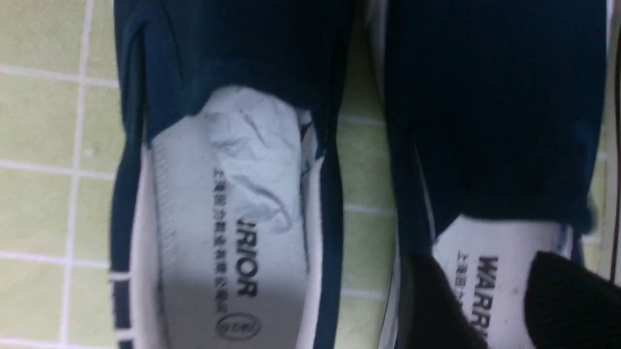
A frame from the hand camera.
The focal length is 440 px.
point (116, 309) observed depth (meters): 0.13
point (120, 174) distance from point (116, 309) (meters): 0.04
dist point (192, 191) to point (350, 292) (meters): 0.09
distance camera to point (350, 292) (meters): 0.20
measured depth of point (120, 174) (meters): 0.13
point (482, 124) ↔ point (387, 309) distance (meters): 0.09
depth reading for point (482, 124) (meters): 0.17
